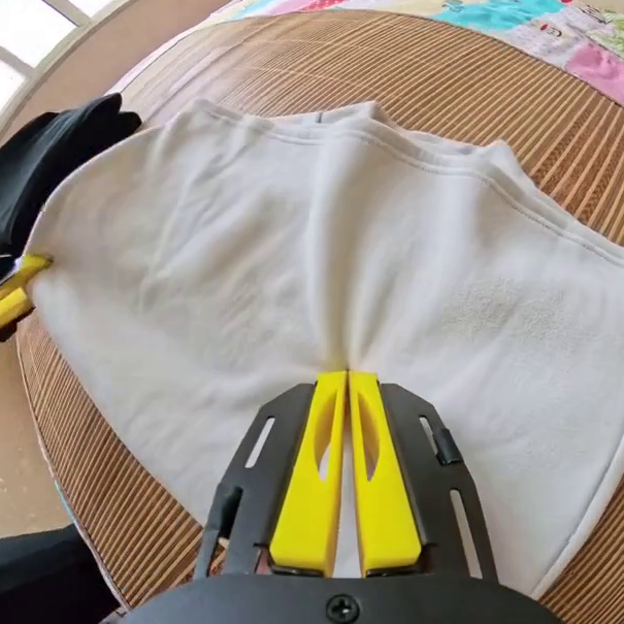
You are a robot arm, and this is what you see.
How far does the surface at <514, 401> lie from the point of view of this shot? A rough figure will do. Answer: Estimated at 12cm.
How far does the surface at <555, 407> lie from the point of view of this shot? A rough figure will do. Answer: Estimated at 11cm.
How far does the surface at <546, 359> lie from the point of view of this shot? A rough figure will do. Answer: Estimated at 12cm.
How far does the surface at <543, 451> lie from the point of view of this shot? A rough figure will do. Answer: Estimated at 11cm.
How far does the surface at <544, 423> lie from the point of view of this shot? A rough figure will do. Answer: Estimated at 11cm.
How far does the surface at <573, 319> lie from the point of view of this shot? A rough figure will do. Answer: Estimated at 12cm.
